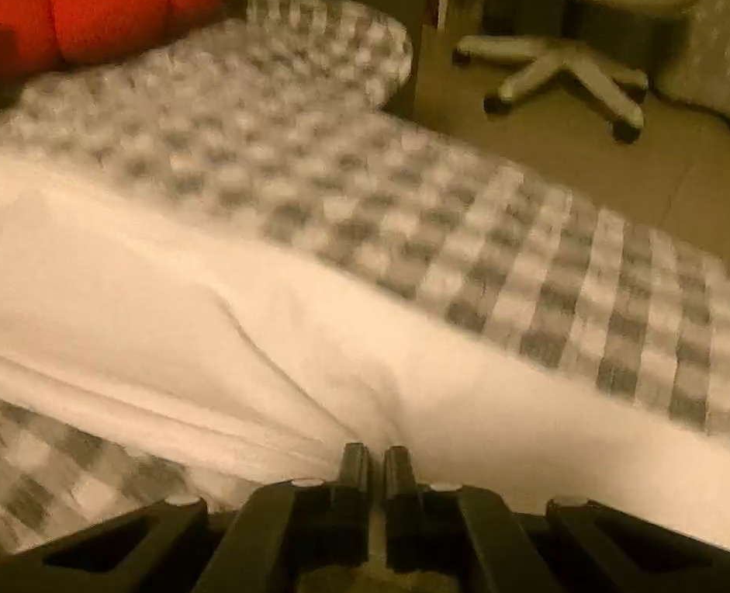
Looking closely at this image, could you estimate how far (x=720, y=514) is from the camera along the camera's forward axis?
0.553ft

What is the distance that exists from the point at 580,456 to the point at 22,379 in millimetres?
213

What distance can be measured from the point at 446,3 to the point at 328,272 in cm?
165.0

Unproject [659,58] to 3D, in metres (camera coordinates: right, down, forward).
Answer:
(0.826, -0.682, 1.380)

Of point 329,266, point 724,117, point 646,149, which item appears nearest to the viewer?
point 329,266

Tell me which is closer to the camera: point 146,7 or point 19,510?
point 19,510

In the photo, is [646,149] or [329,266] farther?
[646,149]

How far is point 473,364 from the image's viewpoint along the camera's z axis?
0.21 metres

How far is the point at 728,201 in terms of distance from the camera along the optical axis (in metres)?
1.09

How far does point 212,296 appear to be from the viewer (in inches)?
9.22

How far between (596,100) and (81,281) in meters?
1.43

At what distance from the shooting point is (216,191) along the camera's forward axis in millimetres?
298

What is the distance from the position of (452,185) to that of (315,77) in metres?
0.27

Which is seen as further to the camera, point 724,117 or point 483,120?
point 724,117

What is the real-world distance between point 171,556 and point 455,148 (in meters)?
0.33

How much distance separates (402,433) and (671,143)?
135.5cm

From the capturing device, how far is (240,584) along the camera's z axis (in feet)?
0.21

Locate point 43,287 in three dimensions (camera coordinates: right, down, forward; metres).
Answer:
(-0.146, -0.005, 0.234)

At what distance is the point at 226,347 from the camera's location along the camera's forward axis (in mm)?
217

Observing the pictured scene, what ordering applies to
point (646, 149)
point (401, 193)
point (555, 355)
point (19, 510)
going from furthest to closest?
1. point (646, 149)
2. point (401, 193)
3. point (555, 355)
4. point (19, 510)

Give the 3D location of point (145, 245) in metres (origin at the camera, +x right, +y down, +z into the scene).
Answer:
(-0.101, -0.024, 0.253)

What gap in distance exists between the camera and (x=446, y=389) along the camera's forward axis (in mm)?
204

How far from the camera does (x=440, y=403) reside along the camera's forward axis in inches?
7.91
